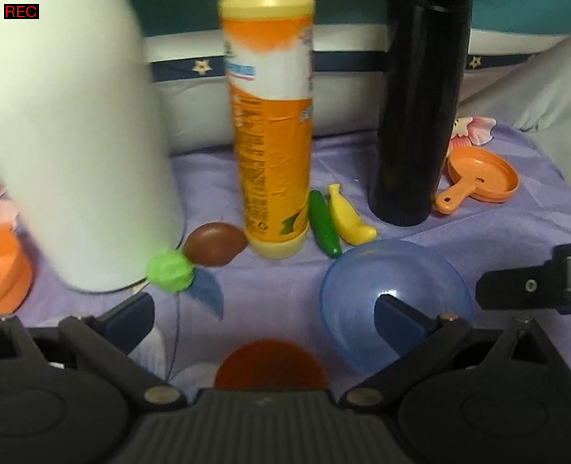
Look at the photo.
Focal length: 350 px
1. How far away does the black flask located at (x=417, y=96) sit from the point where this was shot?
Estimated at 229 millimeters.
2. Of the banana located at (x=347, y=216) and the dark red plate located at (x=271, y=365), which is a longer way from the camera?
My answer is the banana.
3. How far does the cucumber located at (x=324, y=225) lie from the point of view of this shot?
It's about 300 millimeters away.
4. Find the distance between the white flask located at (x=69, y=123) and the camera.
Approximately 169 millimeters.
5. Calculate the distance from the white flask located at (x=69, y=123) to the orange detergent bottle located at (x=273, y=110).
125 millimeters or so.
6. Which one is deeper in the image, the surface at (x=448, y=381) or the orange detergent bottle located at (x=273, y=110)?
The orange detergent bottle located at (x=273, y=110) sits farther back.
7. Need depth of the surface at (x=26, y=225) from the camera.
The camera is 220 millimeters from the surface at (x=26, y=225).
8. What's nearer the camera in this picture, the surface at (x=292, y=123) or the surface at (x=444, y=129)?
It's the surface at (x=292, y=123).
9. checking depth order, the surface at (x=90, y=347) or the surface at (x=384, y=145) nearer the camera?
The surface at (x=90, y=347) is closest.
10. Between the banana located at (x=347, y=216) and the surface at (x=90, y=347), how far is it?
~253 millimeters
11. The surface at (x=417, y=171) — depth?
It's 275 millimeters away.
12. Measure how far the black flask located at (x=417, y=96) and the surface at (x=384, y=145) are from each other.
Straight line: 58 millimeters.
